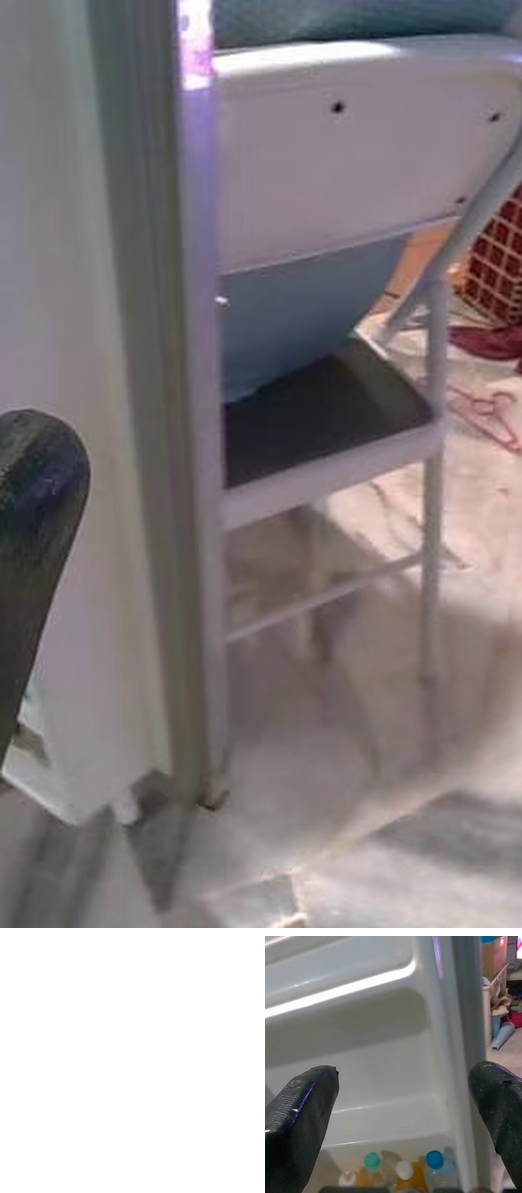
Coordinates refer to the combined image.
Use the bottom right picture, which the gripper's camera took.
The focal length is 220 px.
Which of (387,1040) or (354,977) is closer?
(354,977)

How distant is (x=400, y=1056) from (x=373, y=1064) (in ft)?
0.14

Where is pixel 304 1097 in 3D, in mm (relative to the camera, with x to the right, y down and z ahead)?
(-28, 10, 67)

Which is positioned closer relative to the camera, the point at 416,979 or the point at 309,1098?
the point at 309,1098

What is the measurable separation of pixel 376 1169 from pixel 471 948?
41.4 cm

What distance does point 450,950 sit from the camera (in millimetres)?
159

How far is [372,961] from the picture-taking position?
0.18m

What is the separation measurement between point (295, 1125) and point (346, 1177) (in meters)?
0.51

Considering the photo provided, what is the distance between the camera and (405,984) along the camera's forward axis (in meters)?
0.17

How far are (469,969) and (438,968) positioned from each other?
0.04 meters

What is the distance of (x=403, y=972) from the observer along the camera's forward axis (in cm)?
17.5

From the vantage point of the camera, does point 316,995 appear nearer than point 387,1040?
Yes

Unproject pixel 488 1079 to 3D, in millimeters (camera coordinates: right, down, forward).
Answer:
(38, 6, 86)

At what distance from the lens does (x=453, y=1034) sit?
19.6 centimetres

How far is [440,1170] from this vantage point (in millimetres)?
402

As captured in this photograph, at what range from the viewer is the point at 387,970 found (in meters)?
0.18

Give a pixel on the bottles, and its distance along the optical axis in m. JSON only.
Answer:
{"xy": [403, 1174], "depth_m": 0.427}

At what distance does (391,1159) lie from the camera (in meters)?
0.44
